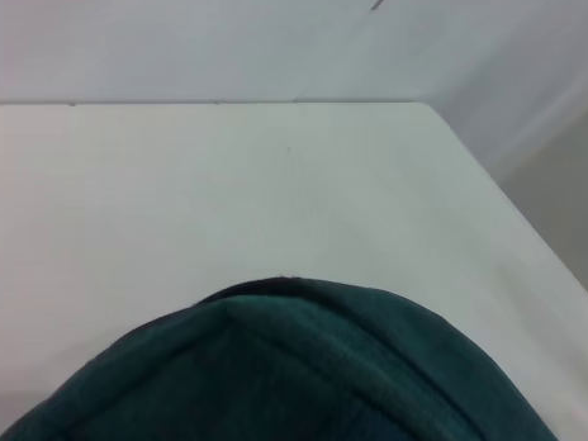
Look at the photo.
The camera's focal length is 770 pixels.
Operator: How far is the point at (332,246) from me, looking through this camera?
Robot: 559 millimeters
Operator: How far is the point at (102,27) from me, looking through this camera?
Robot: 424 millimeters
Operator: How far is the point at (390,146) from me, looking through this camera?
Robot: 729 millimeters
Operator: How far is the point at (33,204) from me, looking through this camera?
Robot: 403 millimeters
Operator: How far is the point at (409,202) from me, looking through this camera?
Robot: 682 millimeters
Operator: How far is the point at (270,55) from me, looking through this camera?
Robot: 560 millimeters
